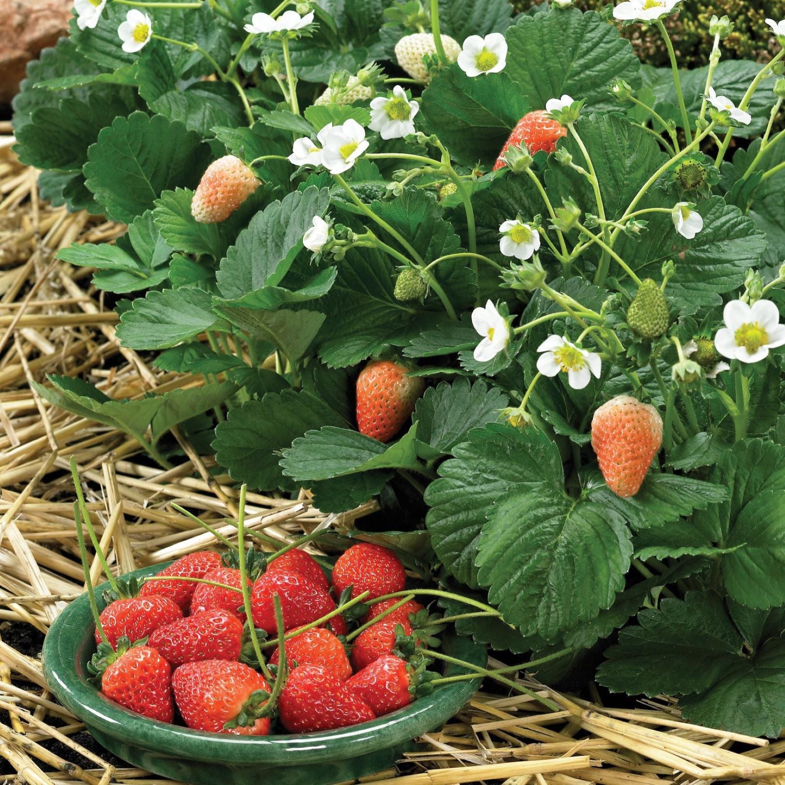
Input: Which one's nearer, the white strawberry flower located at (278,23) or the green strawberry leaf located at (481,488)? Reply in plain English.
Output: The green strawberry leaf is in front.
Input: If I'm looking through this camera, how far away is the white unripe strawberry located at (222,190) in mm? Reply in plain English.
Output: I'd estimate 676 mm.
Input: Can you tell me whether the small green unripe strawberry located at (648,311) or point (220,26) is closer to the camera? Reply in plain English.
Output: I'd say the small green unripe strawberry located at (648,311).
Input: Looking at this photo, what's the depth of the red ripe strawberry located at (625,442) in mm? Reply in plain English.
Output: Somewhere near 543 mm.
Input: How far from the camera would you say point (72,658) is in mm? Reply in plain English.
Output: Its depth is about 582 mm.
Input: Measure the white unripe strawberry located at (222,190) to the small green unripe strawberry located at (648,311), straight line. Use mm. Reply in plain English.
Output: Roughly 239 mm in a straight line.
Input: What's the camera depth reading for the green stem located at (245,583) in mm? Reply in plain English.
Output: Maybe 562 mm.
